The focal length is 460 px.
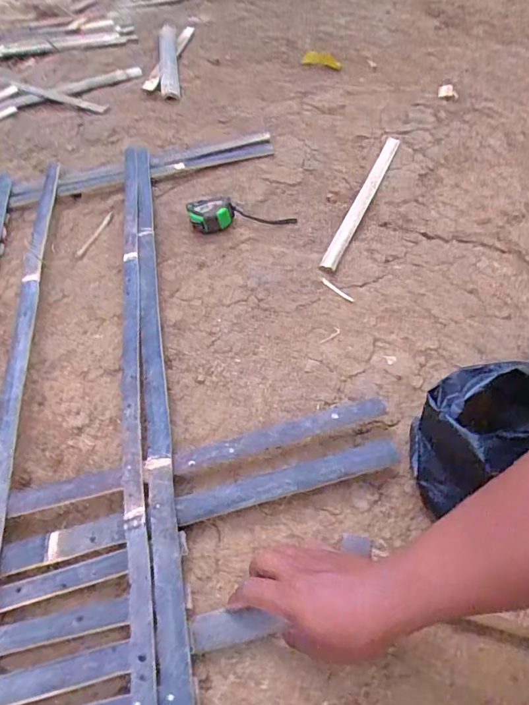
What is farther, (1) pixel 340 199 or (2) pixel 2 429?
(1) pixel 340 199

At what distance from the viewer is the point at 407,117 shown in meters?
1.007

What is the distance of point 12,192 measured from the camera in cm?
94.0

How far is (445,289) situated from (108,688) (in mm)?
641

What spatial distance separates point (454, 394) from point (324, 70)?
1.052m

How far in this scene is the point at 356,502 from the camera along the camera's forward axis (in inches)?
20.20

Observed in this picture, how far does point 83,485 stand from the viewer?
1.702 ft

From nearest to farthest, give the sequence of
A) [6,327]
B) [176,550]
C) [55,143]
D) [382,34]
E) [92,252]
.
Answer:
[176,550]
[6,327]
[92,252]
[55,143]
[382,34]

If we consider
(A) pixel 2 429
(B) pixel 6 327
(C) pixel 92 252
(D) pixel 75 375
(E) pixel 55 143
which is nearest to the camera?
(A) pixel 2 429

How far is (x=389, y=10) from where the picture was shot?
1351mm

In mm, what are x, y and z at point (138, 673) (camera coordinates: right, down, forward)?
(-109, 278, 402)

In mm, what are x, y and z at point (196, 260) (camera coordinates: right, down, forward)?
(-116, -156, 787)

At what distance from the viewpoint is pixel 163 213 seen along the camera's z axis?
0.903 m

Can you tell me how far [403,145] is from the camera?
922mm

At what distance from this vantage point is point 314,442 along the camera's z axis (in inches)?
21.86

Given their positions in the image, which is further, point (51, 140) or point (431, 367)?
point (51, 140)

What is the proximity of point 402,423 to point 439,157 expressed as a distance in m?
0.601

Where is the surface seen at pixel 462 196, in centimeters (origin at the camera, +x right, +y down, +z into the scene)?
(35.7, -28.2, 83.8)

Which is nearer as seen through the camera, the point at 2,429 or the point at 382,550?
the point at 382,550

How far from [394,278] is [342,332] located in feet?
0.462

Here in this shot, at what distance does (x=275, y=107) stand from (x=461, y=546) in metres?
1.043

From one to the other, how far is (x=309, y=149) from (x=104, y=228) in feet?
1.448

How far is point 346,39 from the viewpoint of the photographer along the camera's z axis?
4.220ft
